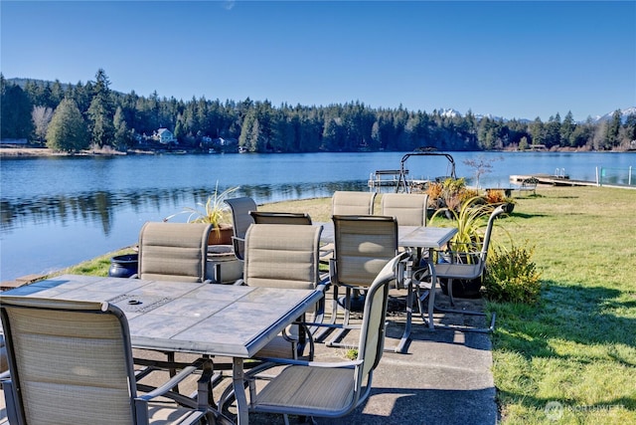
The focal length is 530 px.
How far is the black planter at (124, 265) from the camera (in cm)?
439.5
